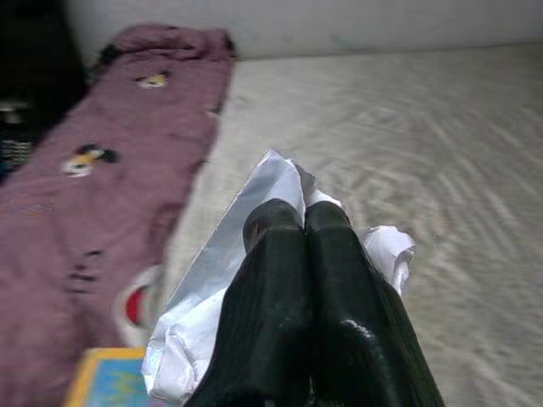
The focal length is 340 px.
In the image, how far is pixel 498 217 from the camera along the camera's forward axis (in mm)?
605

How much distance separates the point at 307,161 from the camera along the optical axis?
77.6 cm

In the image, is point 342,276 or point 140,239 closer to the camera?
point 342,276

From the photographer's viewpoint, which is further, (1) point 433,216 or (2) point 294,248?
(1) point 433,216

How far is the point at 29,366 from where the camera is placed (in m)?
0.401

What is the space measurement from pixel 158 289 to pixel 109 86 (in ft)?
2.771

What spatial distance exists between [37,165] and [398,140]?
33.26 inches

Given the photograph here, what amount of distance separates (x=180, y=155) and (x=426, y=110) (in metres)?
0.658

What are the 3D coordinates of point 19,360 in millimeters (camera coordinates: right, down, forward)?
(-288, 185, 400)

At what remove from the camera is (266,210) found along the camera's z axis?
94 mm

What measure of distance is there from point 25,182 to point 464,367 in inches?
34.09

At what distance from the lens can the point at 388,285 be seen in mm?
68

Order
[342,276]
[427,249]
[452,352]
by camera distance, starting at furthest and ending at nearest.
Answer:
[427,249] > [452,352] > [342,276]

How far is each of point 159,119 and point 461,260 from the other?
768 millimetres

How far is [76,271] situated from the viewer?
0.523 metres

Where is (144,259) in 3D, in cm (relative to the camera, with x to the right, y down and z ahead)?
(-19.4, 9.3, 53.4)

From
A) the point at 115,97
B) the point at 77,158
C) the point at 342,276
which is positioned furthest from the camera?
the point at 115,97

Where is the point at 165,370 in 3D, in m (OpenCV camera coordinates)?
(-0.027, 0.043, 0.087)

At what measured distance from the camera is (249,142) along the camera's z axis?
33.74 inches

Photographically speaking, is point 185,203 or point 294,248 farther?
point 185,203

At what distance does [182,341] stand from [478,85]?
122.7 cm

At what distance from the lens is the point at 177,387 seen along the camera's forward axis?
8.6cm

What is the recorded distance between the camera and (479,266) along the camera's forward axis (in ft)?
1.724
